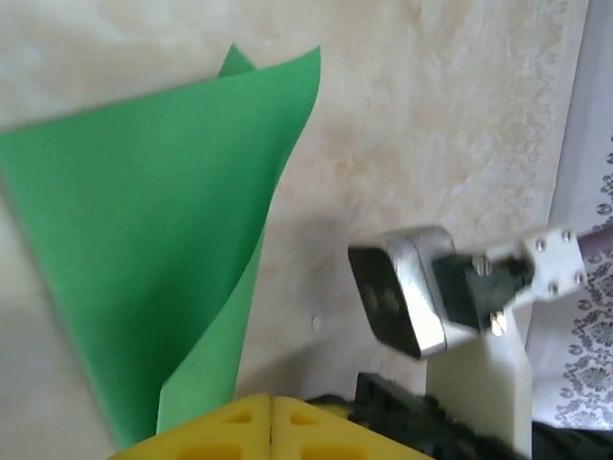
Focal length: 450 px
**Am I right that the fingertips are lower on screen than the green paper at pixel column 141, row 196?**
yes

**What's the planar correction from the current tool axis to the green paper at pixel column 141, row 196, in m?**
0.035 to the left; 0.034 up

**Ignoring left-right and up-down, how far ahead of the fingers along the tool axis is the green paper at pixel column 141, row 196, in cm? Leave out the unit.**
4.6

